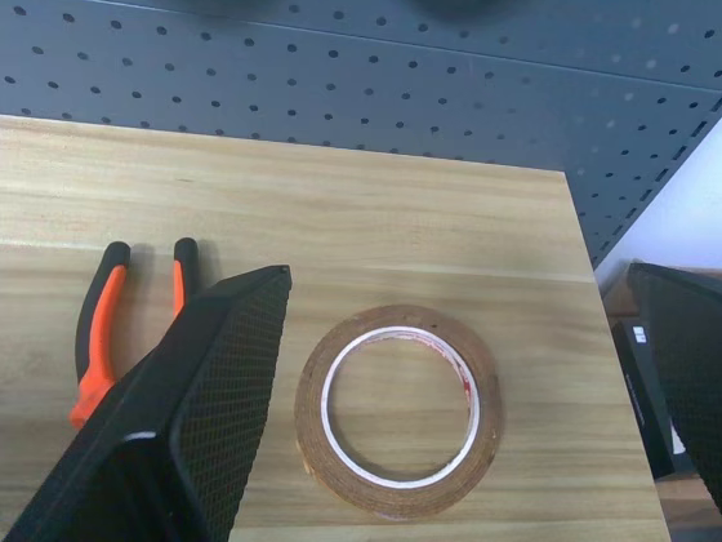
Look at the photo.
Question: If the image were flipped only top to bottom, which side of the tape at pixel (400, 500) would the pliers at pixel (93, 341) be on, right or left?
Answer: Left.

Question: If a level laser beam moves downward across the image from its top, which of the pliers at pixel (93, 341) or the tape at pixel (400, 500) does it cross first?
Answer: The pliers.

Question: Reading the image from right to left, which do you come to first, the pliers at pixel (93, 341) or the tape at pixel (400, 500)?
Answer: The tape.

